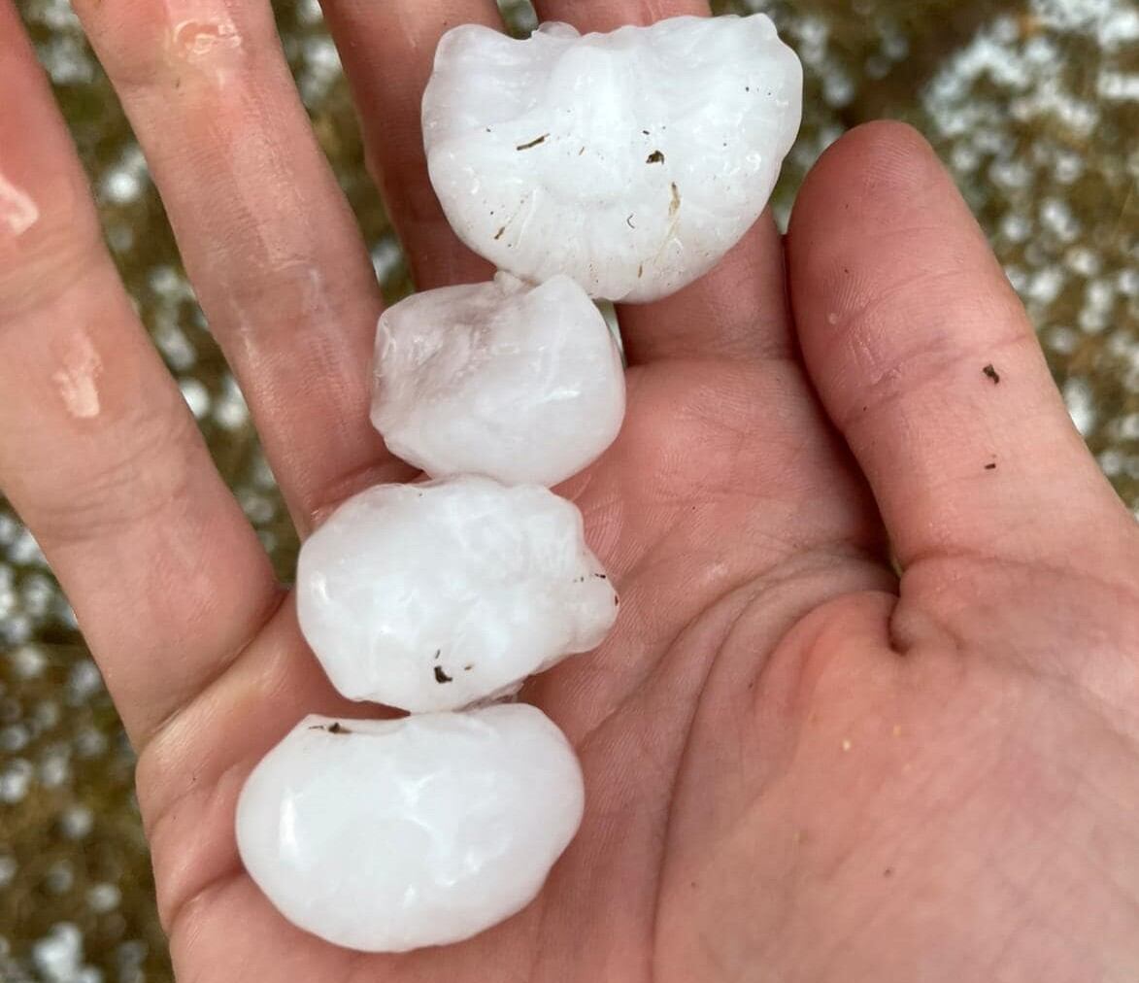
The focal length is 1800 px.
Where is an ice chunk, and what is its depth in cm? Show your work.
Pixel: (611, 147)
Endpoints: (429, 164), (795, 126)
Span in pixels = √((795 − 429)² + (164 − 126)²) = 368 px
True span ≈ 4.0 cm
Depth = focal length × true span ÷ span in pixels = 1800 × 4.0 ÷ 368 = 19.6 cm
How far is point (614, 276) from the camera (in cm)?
19.9
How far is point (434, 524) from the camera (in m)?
0.188
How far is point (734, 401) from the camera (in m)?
0.204
